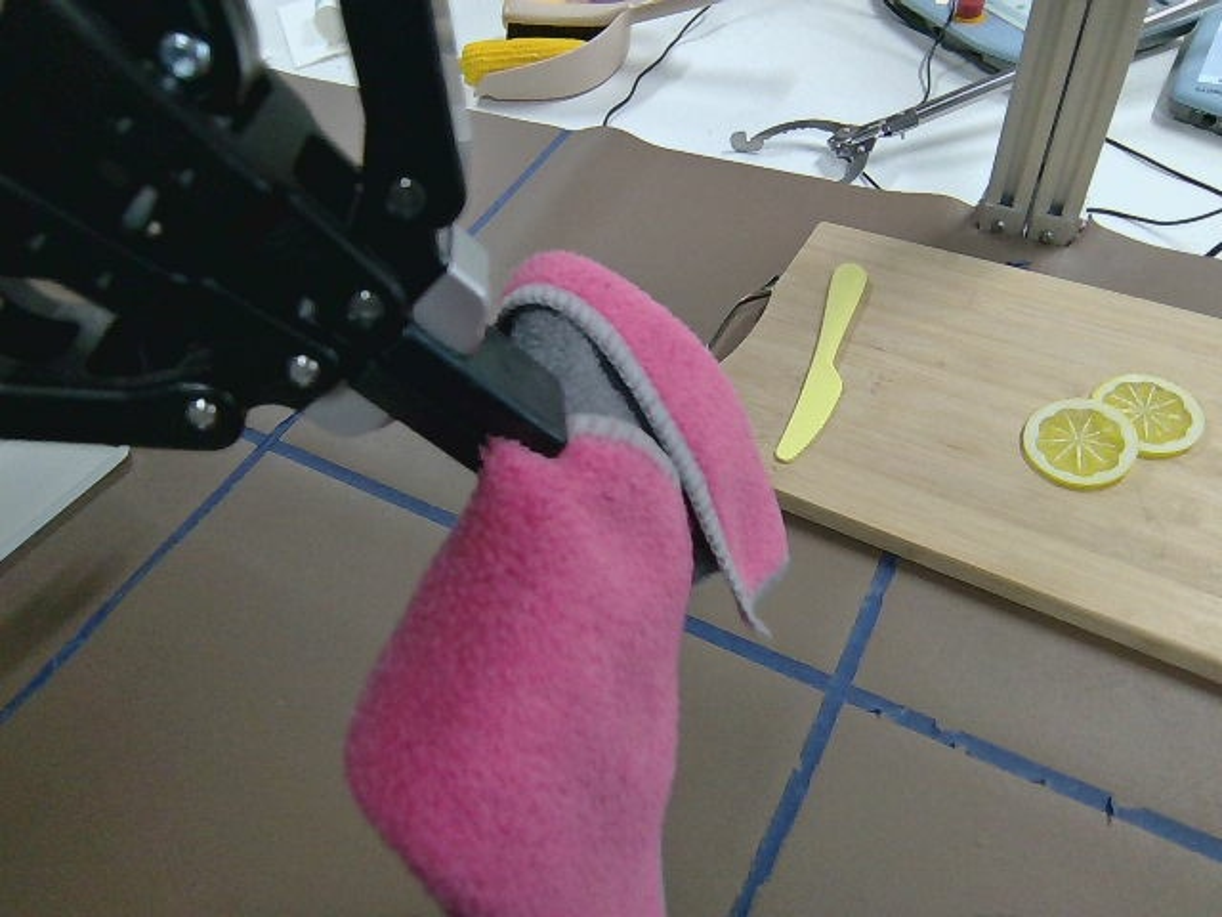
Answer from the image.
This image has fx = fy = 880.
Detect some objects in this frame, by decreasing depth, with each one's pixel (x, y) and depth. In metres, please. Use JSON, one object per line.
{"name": "yellow corn cob", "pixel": [480, 60], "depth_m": 1.040}
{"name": "beige plastic pan", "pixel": [577, 71], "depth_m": 1.032}
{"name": "metal grabber tool", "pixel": [852, 144], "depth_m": 0.885}
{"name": "wooden cutting board", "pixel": [946, 358], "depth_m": 0.551}
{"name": "yellow plastic knife", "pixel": [821, 390], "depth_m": 0.544}
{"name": "lemon slice", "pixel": [1165, 417], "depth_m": 0.498}
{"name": "lemon slice", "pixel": [1075, 442], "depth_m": 0.495}

